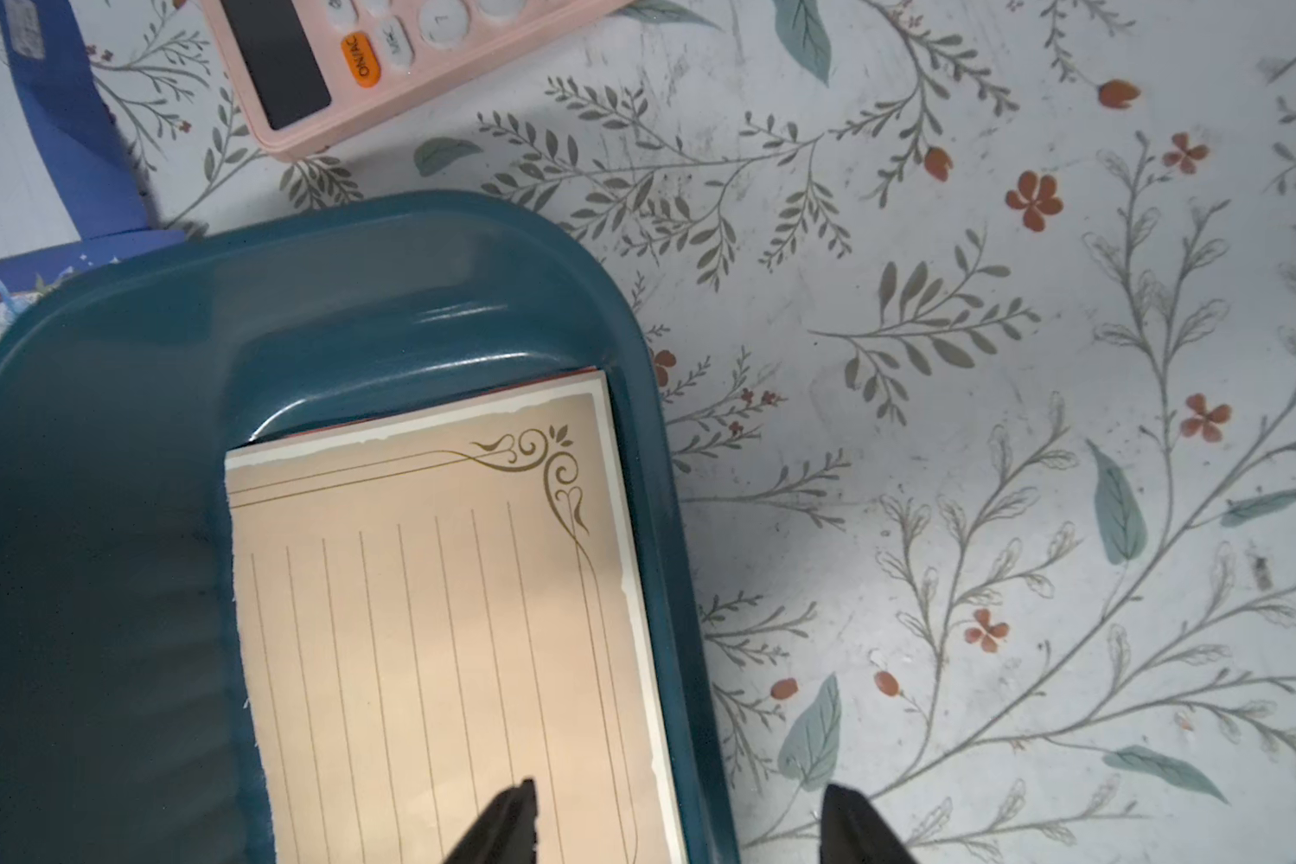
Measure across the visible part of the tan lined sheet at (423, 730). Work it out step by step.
True size ≈ 12.6 cm
Opposite edges: (261, 757), (655, 692)
Apparent size = √((655 - 261)² + (757 - 692)²) = 399 px
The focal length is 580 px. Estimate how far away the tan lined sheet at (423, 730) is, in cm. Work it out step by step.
Distance from the camera = focal length · true size / apparent size = 580 · 12.6 / 399 = 18.3 cm
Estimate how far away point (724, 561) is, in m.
0.183
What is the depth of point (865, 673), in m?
0.178
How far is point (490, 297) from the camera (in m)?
0.170
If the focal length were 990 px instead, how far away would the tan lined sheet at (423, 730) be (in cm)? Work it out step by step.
Distance from the camera = focal length · true size / apparent size = 990 · 12.6 / 399 = 31.3 cm
